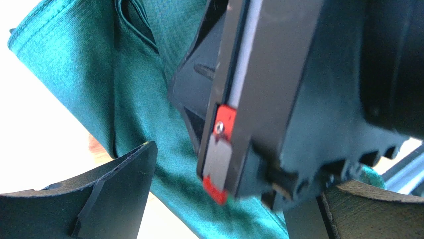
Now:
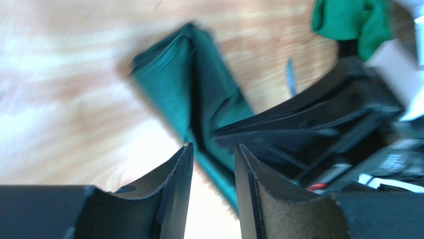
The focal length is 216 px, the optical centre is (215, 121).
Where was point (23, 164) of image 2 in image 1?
out of view
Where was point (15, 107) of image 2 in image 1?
out of view
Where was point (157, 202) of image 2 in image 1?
on the gripper
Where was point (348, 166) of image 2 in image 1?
moved
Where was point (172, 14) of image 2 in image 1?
out of view
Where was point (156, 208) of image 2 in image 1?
on the gripper
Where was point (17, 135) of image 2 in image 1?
out of view
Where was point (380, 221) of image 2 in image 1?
on the gripper
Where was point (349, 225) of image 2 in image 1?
on the gripper
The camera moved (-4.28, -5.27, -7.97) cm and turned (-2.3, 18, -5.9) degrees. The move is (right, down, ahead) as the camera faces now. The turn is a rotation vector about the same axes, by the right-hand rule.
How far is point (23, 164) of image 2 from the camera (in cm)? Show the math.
In image 1: out of view, so can't triangulate
Depth ≈ 14.6 cm
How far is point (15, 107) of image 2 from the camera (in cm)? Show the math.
In image 1: out of view, so can't triangulate
Depth ≈ 13.8 cm
